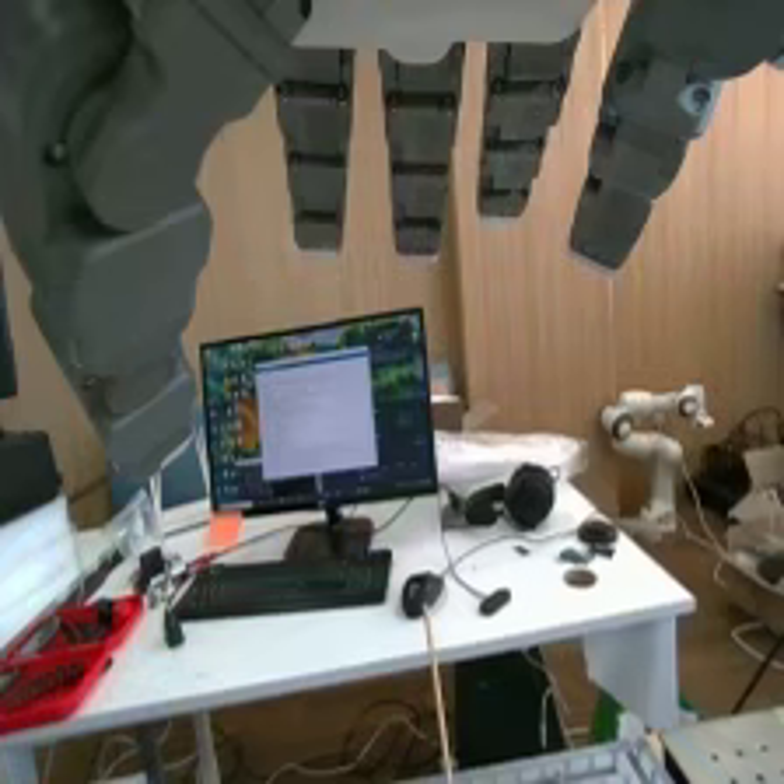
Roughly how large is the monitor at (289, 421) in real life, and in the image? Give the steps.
True size ~ 53.1 cm
Edges: (209, 428), (429, 410)
Size in pixels = sqrt((429 - 209)**2 + (428 - 410)**2) = 221 px
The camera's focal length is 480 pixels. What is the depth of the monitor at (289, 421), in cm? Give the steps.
Depth = focal length * true size / size in pixels = 480 * 53.1 / 221 = 115.3 cm
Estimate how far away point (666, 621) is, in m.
0.820
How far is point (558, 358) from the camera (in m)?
2.723
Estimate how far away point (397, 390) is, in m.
1.106
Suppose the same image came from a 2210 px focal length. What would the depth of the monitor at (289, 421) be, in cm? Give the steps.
Depth = focal length * true size / size in pixels = 2210 * 53.1 / 221 = 531.0 cm
